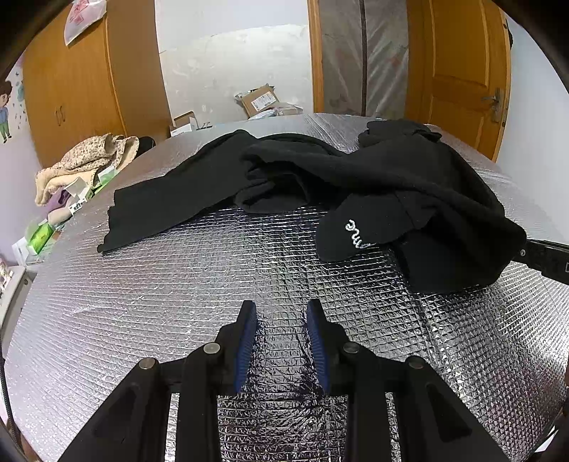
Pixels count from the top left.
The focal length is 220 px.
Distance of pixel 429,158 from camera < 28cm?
Yes.
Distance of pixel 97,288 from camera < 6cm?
No.
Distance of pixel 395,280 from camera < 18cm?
Yes.
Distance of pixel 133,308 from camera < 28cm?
Yes.
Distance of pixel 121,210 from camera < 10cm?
No.
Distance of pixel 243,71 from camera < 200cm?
Yes.
